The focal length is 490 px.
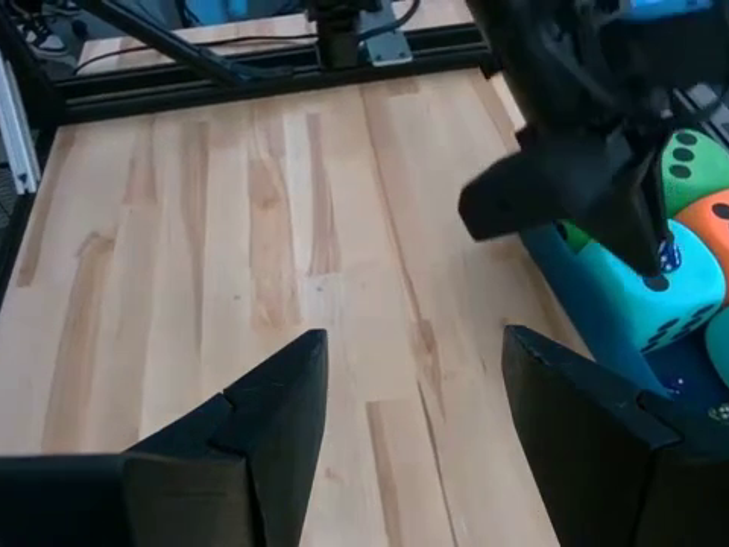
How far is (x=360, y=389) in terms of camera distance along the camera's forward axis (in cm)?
39.6

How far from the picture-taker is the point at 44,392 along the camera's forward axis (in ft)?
1.352

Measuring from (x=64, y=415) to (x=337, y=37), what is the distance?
18.90 inches

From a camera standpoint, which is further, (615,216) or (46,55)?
(46,55)

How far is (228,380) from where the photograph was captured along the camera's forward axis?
16.08 inches

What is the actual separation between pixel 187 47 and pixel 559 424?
59.5 cm

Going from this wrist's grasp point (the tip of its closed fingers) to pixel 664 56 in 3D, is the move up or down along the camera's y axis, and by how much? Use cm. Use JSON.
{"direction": "up", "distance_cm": 11.0}

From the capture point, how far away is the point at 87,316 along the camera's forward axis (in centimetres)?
45.2

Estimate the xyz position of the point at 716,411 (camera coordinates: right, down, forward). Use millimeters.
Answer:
(261, 102, 355)

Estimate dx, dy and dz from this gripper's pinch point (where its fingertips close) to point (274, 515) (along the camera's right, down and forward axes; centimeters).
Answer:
(-2.7, 1.6, -3.9)

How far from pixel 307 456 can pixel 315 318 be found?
0.350m

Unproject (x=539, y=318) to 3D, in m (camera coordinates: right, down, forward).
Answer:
(0.151, 0.038, 0.421)

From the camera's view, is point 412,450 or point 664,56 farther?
point 412,450

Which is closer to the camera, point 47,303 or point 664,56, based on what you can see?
point 664,56

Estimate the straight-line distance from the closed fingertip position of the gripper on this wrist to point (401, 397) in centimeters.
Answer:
29.2

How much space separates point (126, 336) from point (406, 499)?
27.5cm

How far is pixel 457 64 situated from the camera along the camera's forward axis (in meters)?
0.627

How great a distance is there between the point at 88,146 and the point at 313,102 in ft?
0.888

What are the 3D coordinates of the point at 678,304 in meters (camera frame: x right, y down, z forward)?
(0.215, 0.021, 0.329)

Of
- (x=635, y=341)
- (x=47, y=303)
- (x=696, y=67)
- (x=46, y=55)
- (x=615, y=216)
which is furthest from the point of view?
(x=46, y=55)

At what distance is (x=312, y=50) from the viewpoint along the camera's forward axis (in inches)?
25.52

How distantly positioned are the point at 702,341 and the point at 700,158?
0.152m

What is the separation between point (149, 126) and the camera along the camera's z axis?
1.983 ft

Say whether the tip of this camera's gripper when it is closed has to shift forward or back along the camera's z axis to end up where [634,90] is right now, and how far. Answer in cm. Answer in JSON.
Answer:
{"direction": "forward", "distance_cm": 10.8}

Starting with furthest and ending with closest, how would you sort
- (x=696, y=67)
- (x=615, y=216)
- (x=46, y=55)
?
(x=46, y=55), (x=615, y=216), (x=696, y=67)

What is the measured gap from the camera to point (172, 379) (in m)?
0.412

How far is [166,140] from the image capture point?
58.7 cm
